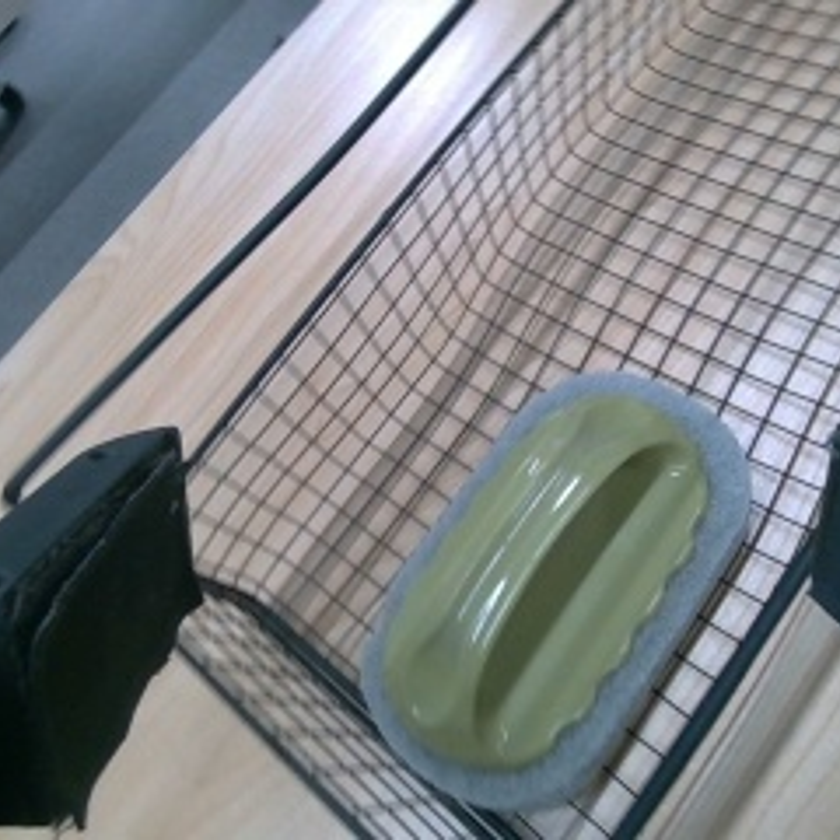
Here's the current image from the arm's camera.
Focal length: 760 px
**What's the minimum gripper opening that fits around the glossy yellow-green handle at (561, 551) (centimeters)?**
Approximately 5.7 centimeters.

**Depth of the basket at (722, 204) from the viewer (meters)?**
Approximately 0.279 meters.

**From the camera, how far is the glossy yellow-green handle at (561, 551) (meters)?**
Approximately 0.196 meters.

